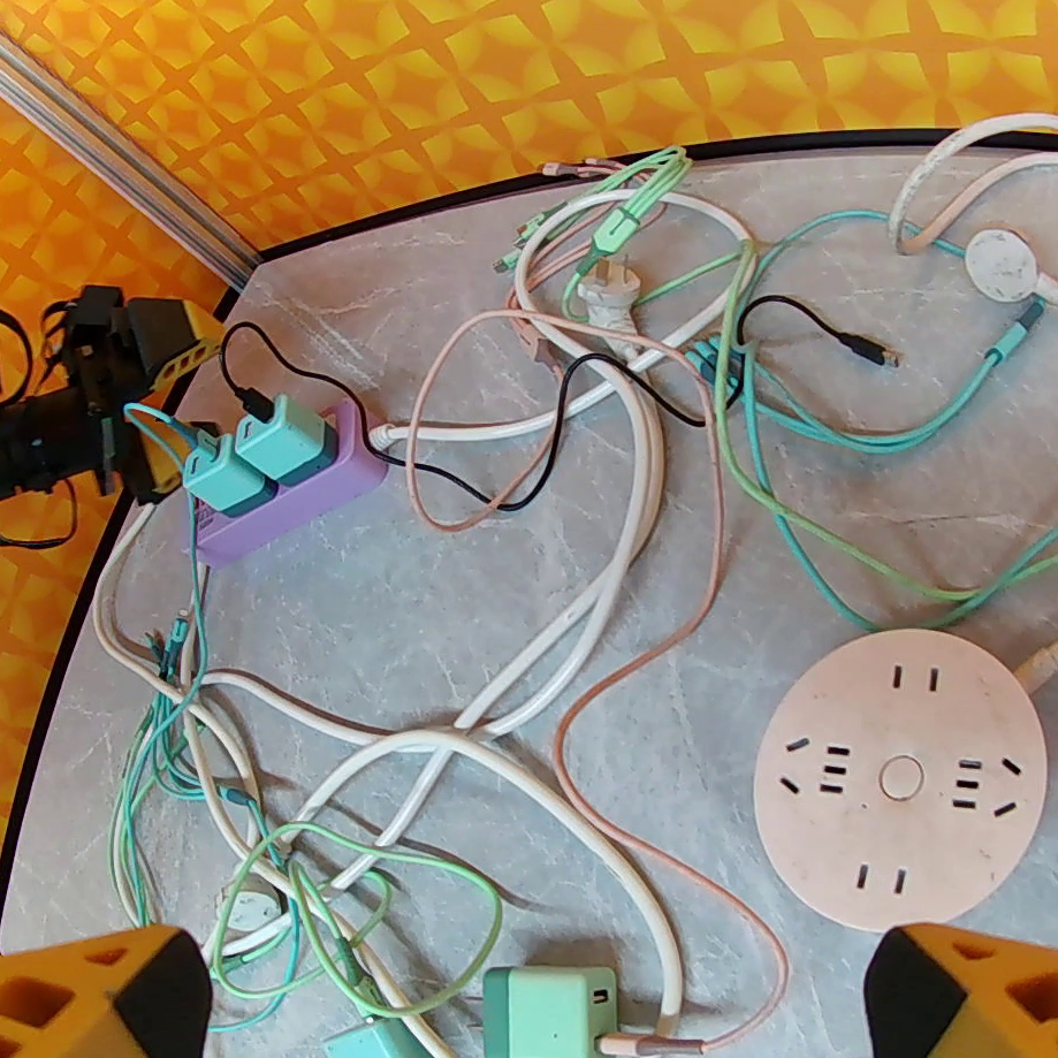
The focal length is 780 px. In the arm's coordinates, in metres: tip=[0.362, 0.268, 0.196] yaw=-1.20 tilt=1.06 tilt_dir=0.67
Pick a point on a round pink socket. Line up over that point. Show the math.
Round pink socket: pixel (900, 775)
Going straight down, the gripper lands at: (784, 949)
Offset right in the picture ≈ 0.048 m
Offset up in the picture ≈ 0.049 m
Picture right, in the arm's axes = (cos(yaw), sin(yaw)) = (cos(-1.20), sin(-1.20)) = (0.362, -0.932)
Picture up, in the arm's axes = (-sin(yaw), cos(yaw)) = (0.932, 0.362)
Move = offset right · picture right + offset up · picture up = 0.048 · (0.362, -0.932) + 0.049 · (0.932, 0.362) = (0.063, -0.027) m
Goal = tip + move = (0.362, 0.268) + (0.063, -0.027) = (0.425, 0.241) m
Length of the move = √(0.063² + (-0.027)²) = 0.069 m
Lined up already (within 0.02 m)? 0.069 ≥ 0.02, so no
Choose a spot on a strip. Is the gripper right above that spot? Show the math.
Strip: pixel (316, 499)
Going straight down, the gripper lands at: (784, 949)
Offset right in the picture ≈ -0.230 m
Offset up in the picture ≈ 0.258 m
Picture right, in the arm's axes = (cos(yaw), sin(yaw)) = (cos(-1.20), sin(-1.20)) = (0.362, -0.932)
Picture up, in the arm's axes = (-sin(yaw), cos(yaw)) = (0.932, 0.362)
Move = offset right · picture right + offset up · picture up = -0.230 · (0.362, -0.932) + 0.258 · (0.932, 0.362) = (0.157, 0.308) m
Goal = tip + move = (0.362, 0.268) + (0.157, 0.308) = (0.519, 0.576) m
Length of the move = √(0.157² + 0.308²) = 0.346 m
Lined up (within 0.02 m)? 0.346 ≥ 0.02, so no
